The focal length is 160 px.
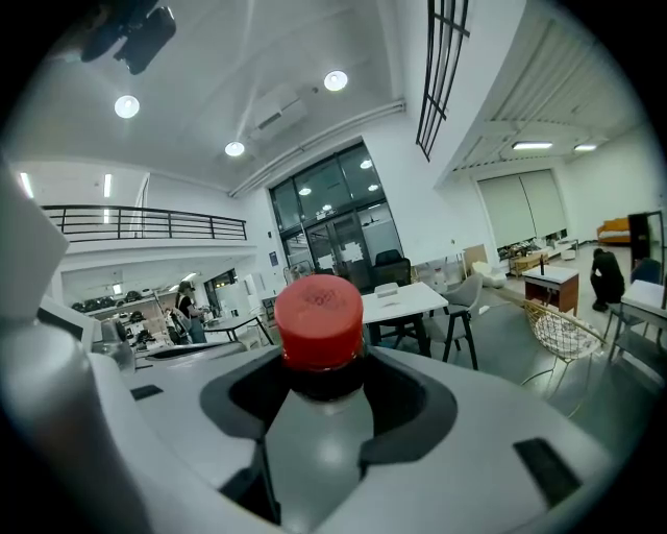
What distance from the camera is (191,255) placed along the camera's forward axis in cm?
308.8

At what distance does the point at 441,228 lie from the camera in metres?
3.234

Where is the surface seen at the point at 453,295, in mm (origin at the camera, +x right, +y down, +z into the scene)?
(1073, 216, 1164)

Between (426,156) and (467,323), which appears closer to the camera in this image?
(467,323)

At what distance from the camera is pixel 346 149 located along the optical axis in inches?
157.21

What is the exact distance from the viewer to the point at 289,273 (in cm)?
458.2

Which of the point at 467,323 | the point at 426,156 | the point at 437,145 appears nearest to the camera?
the point at 467,323

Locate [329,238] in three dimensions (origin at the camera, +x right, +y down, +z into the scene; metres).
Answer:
(-0.028, -0.930, 4.434)

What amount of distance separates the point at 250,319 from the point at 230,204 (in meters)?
4.459

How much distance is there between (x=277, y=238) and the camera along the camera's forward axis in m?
4.809

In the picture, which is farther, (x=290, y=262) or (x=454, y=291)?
(x=290, y=262)

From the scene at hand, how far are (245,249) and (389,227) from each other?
436.4cm

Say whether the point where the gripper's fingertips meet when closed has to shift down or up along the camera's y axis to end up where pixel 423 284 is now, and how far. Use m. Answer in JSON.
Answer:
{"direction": "down", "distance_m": 0.068}

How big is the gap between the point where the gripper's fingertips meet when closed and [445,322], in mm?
1431

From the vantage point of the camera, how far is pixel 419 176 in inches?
127.34

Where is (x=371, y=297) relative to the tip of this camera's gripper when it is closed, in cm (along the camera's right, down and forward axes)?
(38.3, 19.5, 131.1)

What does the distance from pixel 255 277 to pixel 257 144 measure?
409.4cm

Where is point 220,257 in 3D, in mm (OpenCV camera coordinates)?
(-3209, -403, 4036)

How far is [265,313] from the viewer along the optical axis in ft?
15.489

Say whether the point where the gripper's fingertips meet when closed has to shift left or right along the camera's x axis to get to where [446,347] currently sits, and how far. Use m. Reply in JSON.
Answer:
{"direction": "right", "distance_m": 0.797}

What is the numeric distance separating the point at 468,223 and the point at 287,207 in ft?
17.043

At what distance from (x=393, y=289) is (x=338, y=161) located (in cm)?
451.3

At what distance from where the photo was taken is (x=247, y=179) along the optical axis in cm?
430.7

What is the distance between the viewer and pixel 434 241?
3331 mm

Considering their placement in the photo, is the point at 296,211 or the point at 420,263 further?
the point at 296,211

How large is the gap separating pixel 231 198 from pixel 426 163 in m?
6.083

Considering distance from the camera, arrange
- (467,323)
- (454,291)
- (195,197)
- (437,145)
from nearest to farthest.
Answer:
(467,323) < (454,291) < (437,145) < (195,197)
